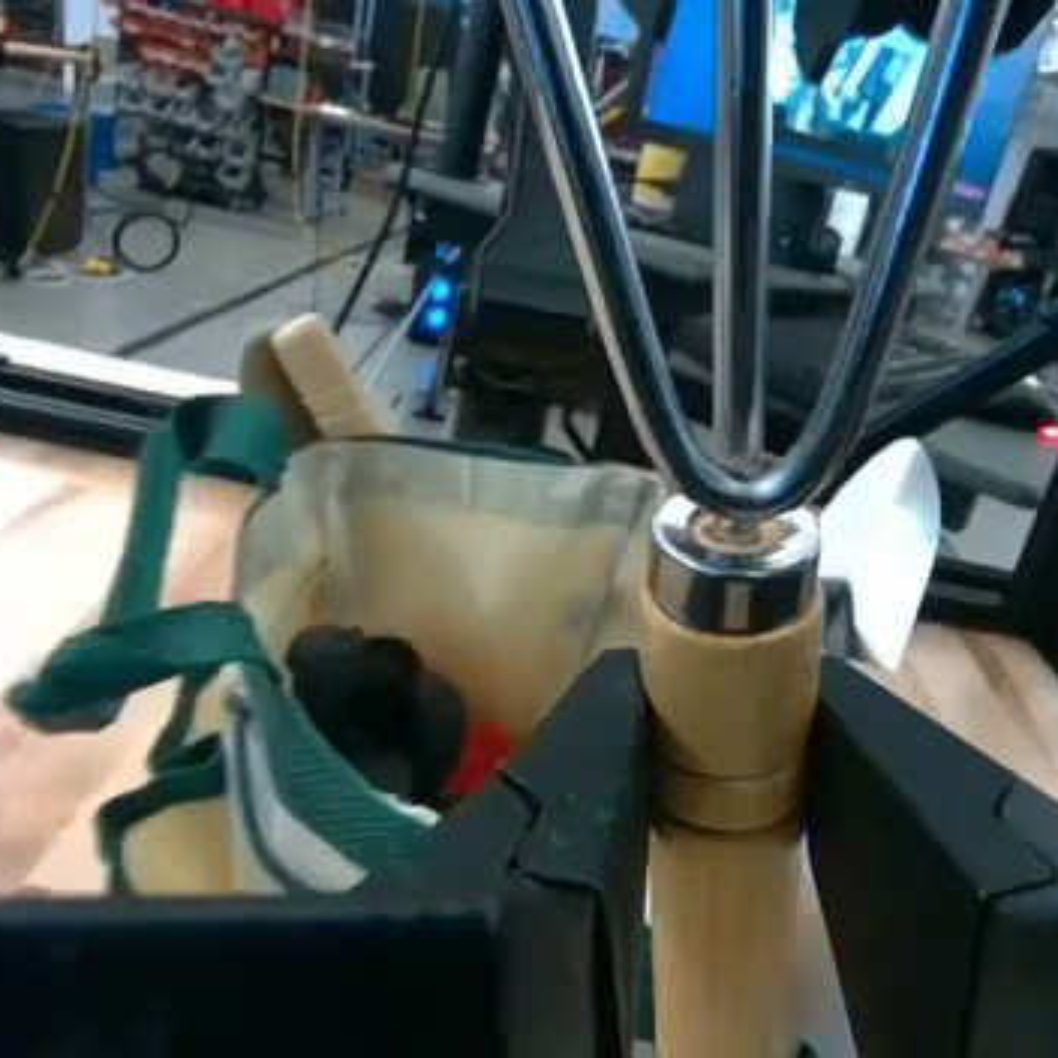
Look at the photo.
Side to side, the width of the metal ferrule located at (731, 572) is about 10 mm.
